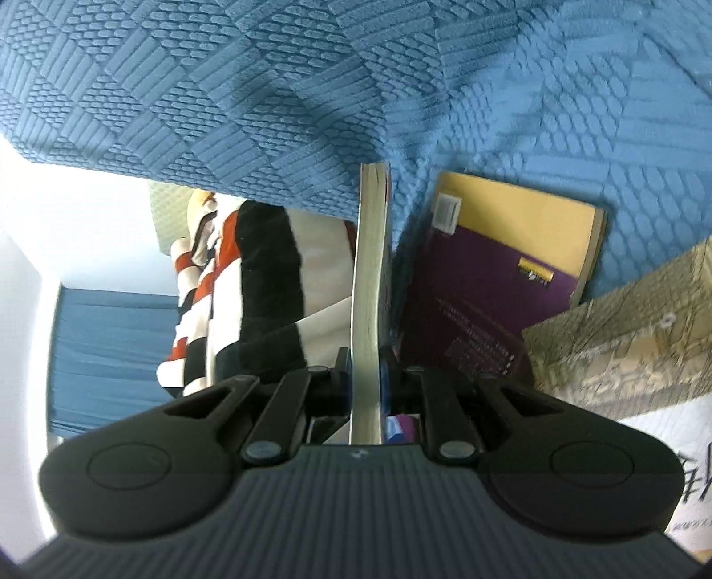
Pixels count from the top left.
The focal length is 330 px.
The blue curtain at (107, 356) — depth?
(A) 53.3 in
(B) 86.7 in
(B)
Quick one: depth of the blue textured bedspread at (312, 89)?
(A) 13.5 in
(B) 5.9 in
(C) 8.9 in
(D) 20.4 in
(C)
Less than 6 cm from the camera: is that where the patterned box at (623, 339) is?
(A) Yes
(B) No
(B)
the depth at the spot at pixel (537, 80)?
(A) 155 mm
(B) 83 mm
(A)
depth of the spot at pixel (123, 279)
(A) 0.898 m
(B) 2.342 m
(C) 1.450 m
(B)
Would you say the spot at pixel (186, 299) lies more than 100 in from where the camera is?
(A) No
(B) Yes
(A)
